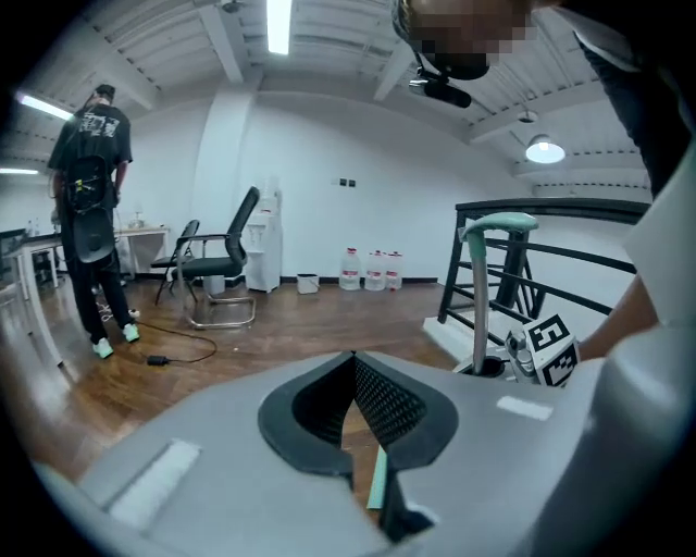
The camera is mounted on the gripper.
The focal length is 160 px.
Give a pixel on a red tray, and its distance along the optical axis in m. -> I don't see any red tray in this image.
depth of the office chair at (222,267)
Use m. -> The camera is 0.88 m from the office chair at (222,267).
